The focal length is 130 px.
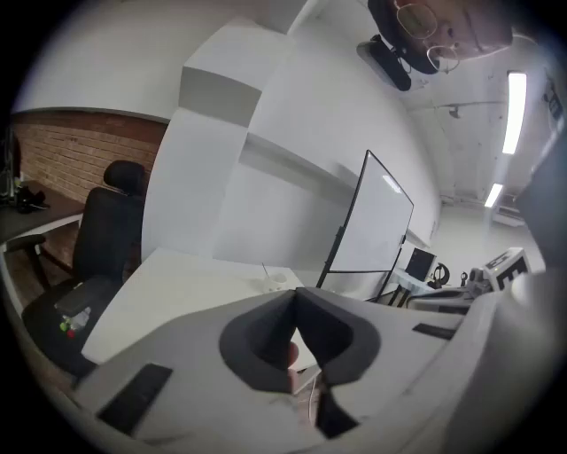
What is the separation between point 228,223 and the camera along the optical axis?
2.651ft

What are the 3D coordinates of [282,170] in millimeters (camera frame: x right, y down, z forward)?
(-30, -363, 857)

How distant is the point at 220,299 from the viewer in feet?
1.326

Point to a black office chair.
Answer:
[110, 225]

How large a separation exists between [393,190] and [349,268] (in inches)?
29.62

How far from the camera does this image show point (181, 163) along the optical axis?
0.495 meters

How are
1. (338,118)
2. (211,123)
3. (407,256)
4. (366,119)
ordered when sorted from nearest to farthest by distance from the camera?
1. (211,123)
2. (338,118)
3. (366,119)
4. (407,256)

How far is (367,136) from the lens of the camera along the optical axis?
901mm

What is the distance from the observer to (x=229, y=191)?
76.8 cm

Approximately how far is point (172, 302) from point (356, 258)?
1047 millimetres

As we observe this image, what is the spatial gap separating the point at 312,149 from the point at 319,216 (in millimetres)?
510

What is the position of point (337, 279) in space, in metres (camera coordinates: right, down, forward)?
(0.513, 0.559, 1.256)

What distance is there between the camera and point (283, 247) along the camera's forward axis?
99.2 centimetres

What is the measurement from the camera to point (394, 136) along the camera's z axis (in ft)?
3.469

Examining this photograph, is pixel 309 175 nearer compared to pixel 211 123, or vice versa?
pixel 211 123

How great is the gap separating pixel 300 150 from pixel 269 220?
488mm

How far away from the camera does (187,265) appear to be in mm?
499

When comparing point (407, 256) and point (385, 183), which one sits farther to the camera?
point (407, 256)
